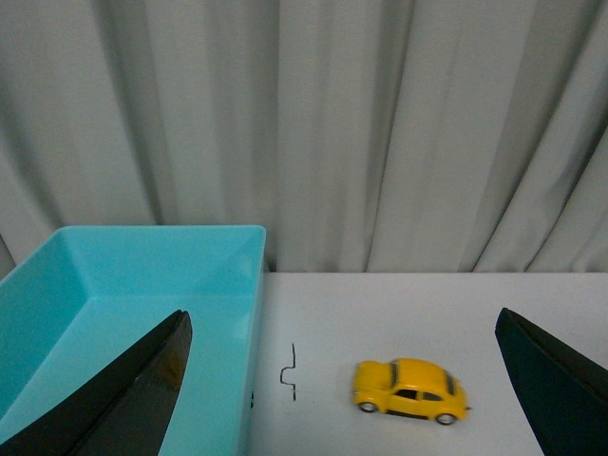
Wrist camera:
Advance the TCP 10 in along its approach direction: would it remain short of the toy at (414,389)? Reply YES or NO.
NO.
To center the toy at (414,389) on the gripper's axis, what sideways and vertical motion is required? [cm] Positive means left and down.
[-9.1, 22.0]
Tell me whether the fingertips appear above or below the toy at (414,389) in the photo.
Above.
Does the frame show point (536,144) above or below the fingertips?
Above.
